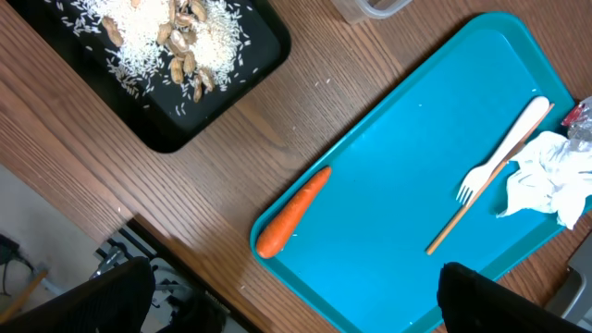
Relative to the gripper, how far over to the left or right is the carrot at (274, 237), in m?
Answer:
left by 0.027 metres
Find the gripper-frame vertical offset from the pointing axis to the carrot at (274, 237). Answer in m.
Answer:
down by 0.161 metres
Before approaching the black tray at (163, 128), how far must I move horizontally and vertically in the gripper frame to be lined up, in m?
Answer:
left by 0.153 metres, down by 0.038 metres
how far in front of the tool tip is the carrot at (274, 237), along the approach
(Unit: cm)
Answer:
around 21.5 centimetres
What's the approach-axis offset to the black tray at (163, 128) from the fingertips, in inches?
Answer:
around 10.1 inches
